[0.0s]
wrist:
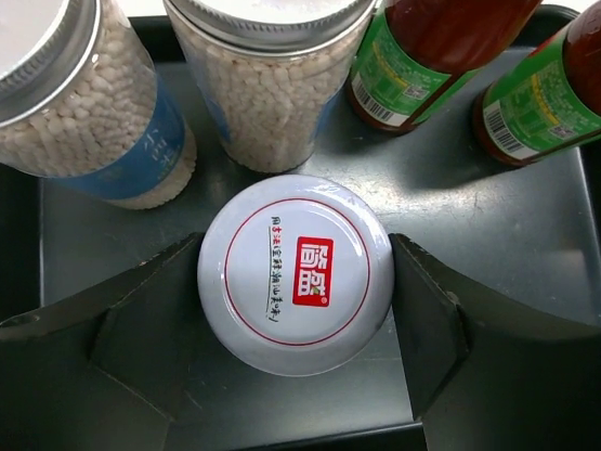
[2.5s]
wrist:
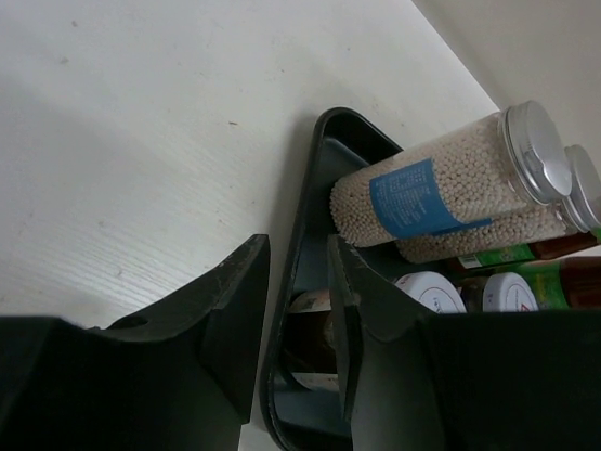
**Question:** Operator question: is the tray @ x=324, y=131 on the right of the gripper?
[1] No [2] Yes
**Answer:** 2

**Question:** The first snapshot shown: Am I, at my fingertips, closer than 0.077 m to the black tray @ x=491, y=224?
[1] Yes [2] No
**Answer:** 2

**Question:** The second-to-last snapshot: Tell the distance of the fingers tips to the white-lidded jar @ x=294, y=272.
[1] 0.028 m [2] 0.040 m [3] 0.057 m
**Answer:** 1

